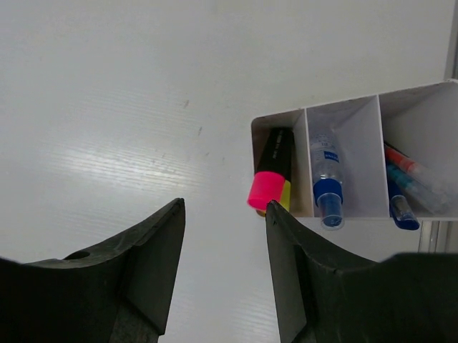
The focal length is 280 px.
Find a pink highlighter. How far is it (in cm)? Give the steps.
Pixel: (274, 164)
Endpoints: (258, 164), (287, 173)
Size in the image = √((287 - 258)² + (173 - 164)²) = 30 px
Physical size ≈ 2.7 cm
Depth = focal length · physical size / size in the image = 280 · 2.7 / 30 = 25.2 cm
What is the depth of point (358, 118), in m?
0.243
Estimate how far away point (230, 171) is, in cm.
32.5
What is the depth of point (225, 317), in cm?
31.5
